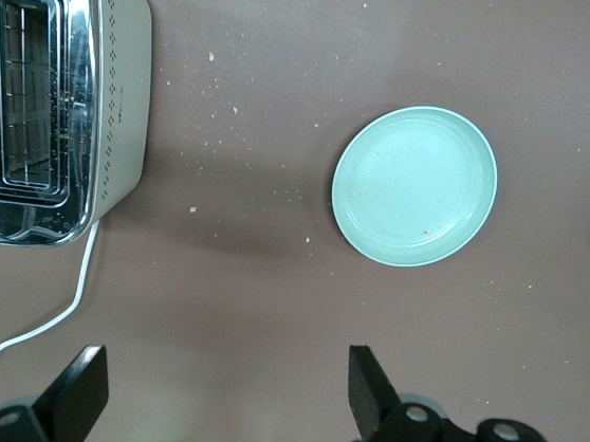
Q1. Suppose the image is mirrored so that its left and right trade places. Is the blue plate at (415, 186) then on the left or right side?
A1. left

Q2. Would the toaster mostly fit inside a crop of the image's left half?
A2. yes

